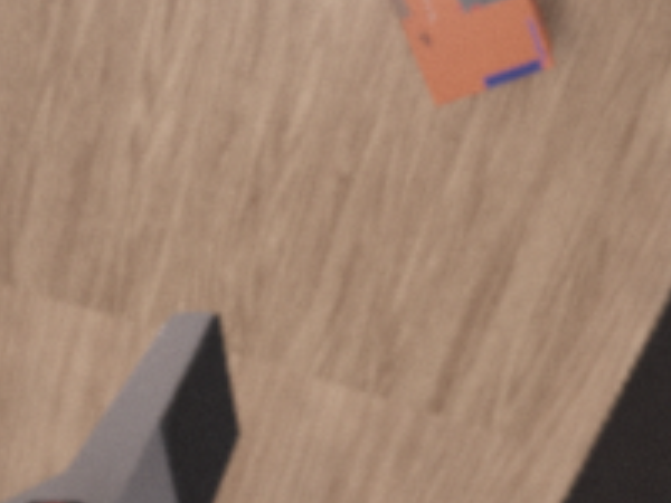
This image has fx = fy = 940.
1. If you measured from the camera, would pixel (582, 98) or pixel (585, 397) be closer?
pixel (582, 98)
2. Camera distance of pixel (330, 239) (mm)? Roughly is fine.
528 mm
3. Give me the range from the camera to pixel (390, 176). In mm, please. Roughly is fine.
503 mm
